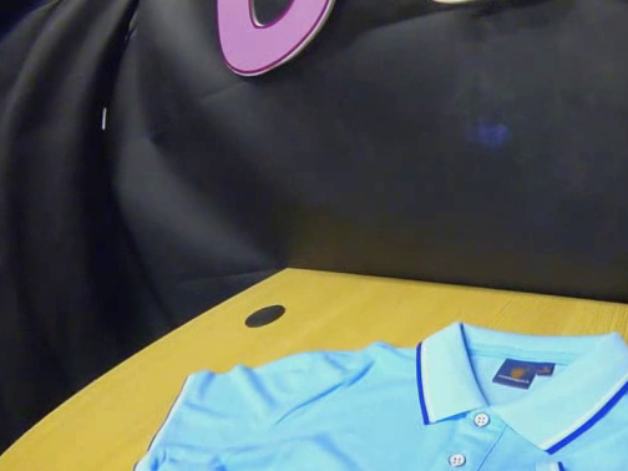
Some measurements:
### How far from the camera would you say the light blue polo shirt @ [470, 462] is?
7.0 in.

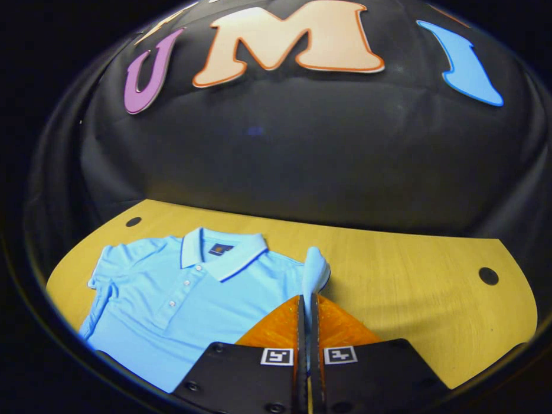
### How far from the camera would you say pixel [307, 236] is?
14.5 in.

